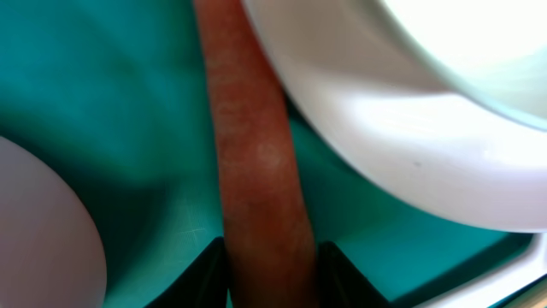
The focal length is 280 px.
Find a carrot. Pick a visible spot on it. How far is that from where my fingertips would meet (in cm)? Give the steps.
Where the fingertips would meet: at (271, 253), depth ≈ 9.5 cm
Carrot: at (268, 235), depth ≈ 8.1 cm
Forward = object depth - fingertip depth = 8.1 - 9.5 = -1.4 cm
Right of the fingertips ≈ -0.1 cm
Down from the fingertips ≈ -1.0 cm
Straight-line distance = √(forward² + right² + down²) = √((-1.4)² + (-0.1)² + (-1.0)²) = 1.7 cm
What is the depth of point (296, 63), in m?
0.081
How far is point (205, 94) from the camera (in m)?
0.088
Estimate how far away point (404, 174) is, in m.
0.089
